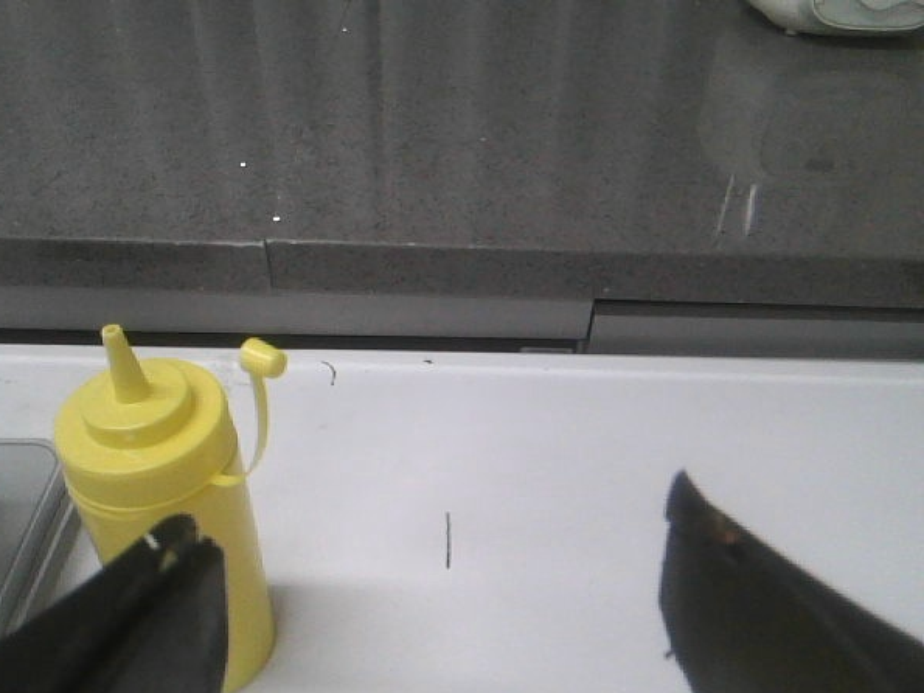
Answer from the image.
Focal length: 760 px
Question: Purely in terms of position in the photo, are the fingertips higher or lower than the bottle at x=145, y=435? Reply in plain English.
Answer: In the photo, the fingertips appear lower than the bottle at x=145, y=435.

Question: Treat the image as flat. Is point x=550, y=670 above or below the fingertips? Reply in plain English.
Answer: In the image, point x=550, y=670 is below the fingertips.

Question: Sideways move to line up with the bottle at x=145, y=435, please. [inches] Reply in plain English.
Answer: Lining my fingers up with the bottle at x=145, y=435 takes a sideways move of 3.9 in to the left.

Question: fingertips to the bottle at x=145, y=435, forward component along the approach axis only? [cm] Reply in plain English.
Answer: The bottle at x=145, y=435 lies ahead of the gripper tips, along the gripper axis, by 13.6 cm.

